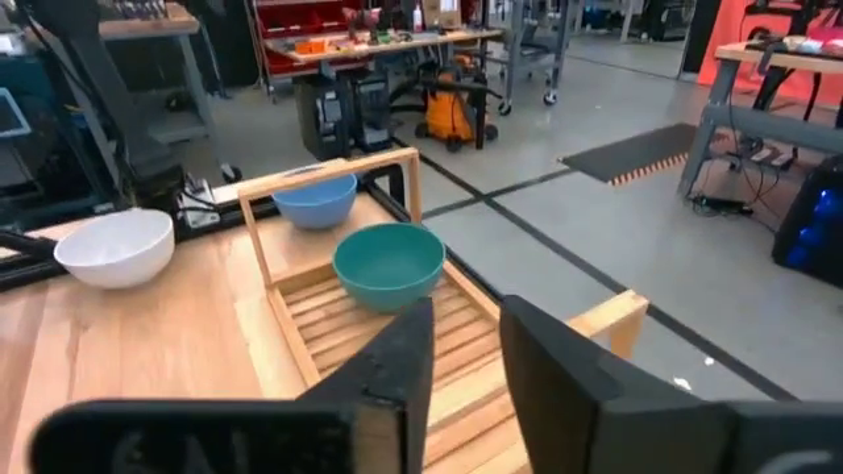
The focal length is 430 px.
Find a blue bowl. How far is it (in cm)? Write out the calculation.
Location: (326, 210)
Opposite edges: (282, 215), (354, 197)
Size in pixels = sqrt((354 - 282)^2 + (215 - 197)^2) = 74 px
Actual size: about 12.8 cm
Depth = focal length * actual size / size in pixels = 430 * 12.8 / 74 = 74.4 cm
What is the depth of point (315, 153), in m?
3.169
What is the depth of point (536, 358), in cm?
7.8
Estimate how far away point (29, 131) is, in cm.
215.0
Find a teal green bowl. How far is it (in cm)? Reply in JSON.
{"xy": [390, 256], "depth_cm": 62.1}
